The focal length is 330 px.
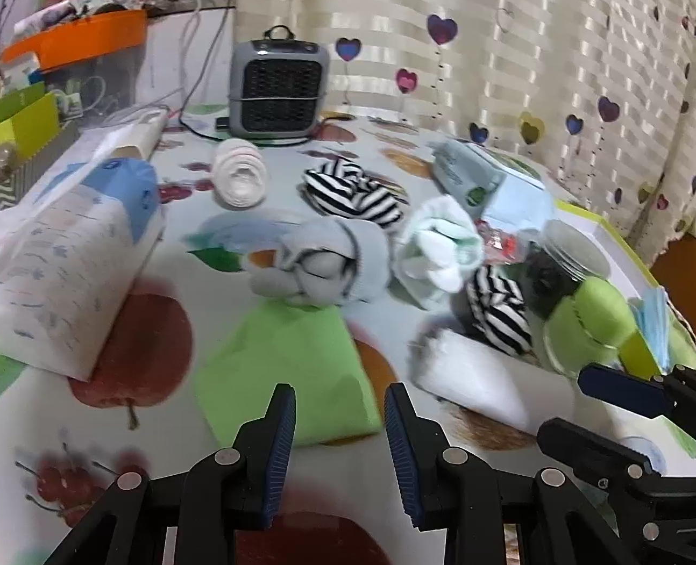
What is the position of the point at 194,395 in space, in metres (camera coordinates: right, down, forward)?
(-0.076, 0.055, 0.145)

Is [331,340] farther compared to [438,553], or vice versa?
[331,340]

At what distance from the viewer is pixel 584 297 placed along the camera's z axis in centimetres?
17.8

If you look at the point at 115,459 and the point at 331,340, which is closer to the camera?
the point at 115,459

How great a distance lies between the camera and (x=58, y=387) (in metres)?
0.124

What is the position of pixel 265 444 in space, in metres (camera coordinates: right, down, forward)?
(-0.023, 0.044, 0.081)

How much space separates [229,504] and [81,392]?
0.133 m

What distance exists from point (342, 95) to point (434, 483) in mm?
611

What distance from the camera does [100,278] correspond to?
13.9 centimetres

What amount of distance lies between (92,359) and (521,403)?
0.234m

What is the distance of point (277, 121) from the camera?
0.369 metres

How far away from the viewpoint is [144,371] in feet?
0.484

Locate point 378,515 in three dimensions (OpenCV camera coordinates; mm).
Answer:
(14, 102, 119)

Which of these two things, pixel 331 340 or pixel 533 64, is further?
pixel 533 64

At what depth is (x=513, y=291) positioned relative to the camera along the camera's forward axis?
194mm

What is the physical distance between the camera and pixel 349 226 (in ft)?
0.582

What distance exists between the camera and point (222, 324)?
17.9 centimetres

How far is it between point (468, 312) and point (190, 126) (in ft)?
1.434

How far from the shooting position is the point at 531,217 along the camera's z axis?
271 millimetres

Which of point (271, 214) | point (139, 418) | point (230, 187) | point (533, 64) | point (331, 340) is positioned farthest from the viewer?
point (533, 64)

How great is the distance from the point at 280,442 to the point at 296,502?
0.058 m

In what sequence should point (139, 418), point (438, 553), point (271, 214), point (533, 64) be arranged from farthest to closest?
point (533, 64) → point (271, 214) → point (139, 418) → point (438, 553)

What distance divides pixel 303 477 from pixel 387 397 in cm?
5.8
